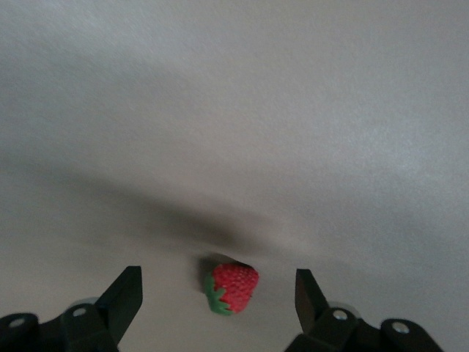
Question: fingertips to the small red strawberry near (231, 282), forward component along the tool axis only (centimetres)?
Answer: 0.9

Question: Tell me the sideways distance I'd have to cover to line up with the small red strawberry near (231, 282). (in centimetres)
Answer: right 0.7

